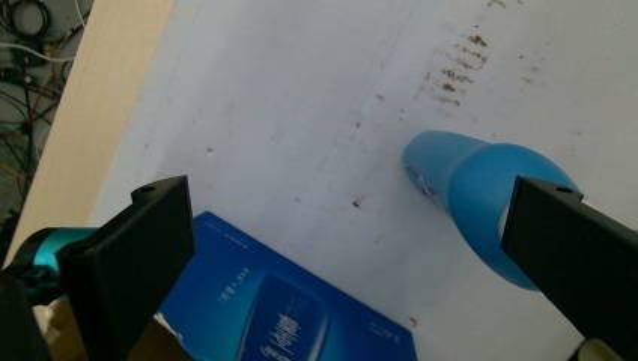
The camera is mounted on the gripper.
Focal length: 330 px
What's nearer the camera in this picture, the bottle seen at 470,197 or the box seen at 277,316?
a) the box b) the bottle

b) the bottle

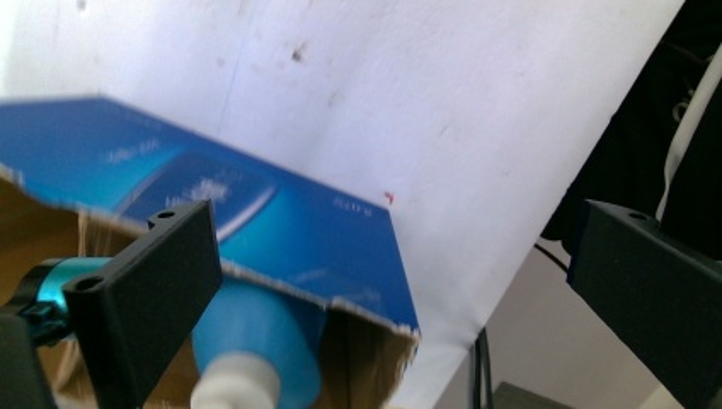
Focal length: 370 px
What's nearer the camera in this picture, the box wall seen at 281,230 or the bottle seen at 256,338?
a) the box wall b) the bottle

b) the bottle

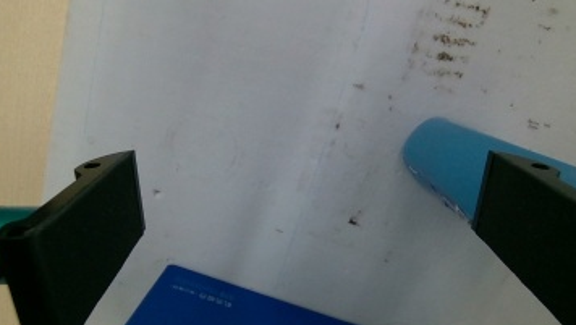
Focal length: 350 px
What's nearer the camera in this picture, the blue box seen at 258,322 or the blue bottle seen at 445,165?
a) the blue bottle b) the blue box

a) the blue bottle

